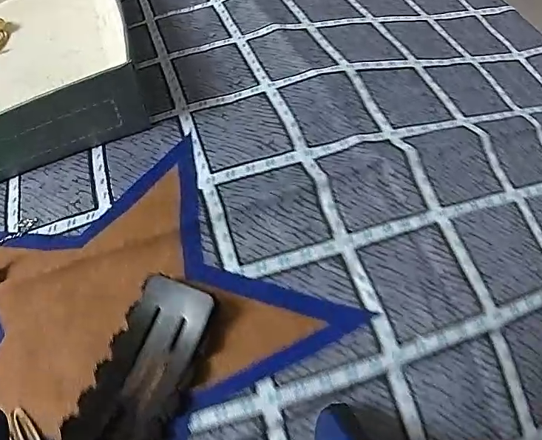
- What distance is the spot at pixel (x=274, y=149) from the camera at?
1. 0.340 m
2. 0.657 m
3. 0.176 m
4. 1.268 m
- 3
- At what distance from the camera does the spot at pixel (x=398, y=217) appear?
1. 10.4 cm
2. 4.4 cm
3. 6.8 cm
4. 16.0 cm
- 4
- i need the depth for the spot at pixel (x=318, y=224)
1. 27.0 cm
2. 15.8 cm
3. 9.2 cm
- 2
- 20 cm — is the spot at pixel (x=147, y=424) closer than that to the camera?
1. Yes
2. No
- 1
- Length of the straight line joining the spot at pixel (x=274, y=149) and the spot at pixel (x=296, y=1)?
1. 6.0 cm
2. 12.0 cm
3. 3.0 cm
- 2
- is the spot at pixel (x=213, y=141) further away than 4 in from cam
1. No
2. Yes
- 2
